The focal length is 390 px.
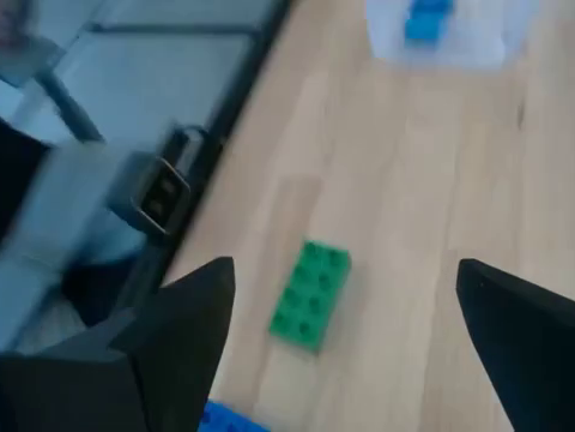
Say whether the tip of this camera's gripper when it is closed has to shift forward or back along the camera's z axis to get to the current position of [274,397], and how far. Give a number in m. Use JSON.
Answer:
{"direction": "forward", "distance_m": 0.120}

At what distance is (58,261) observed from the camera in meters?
0.325

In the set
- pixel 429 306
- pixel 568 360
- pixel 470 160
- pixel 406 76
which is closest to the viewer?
pixel 568 360

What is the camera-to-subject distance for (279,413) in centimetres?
22.3

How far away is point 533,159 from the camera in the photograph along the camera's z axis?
26.3cm

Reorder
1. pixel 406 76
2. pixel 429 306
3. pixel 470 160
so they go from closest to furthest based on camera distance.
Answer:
pixel 429 306
pixel 470 160
pixel 406 76

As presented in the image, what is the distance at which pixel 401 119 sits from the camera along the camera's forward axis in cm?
30.8

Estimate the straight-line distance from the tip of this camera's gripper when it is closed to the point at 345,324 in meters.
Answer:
0.141

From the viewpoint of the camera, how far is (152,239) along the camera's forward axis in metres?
0.301

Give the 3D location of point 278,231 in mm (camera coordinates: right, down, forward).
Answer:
(-6, 11, 284)

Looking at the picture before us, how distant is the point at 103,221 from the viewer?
0.333 m

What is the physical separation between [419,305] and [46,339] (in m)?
0.263

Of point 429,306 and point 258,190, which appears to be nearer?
point 429,306

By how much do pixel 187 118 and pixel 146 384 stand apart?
1.085 ft

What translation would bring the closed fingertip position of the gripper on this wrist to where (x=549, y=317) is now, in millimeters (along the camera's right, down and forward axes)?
(32, 1, -40)

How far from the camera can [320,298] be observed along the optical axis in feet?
0.751

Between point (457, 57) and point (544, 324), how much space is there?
0.298m

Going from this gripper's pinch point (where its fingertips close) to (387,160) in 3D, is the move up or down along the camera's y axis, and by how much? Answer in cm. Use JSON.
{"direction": "up", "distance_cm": 6.1}

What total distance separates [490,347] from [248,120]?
0.298m

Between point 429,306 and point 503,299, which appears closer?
point 503,299

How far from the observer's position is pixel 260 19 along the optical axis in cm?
42.7

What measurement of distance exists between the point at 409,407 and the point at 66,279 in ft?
0.877

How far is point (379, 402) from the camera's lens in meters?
0.213

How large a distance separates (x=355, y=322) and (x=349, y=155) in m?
0.132

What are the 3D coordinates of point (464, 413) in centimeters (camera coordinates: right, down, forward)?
(9.5, 10.6, 20.0)

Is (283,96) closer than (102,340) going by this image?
No

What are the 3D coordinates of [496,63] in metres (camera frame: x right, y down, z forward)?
(0.173, -0.127, 0.306)
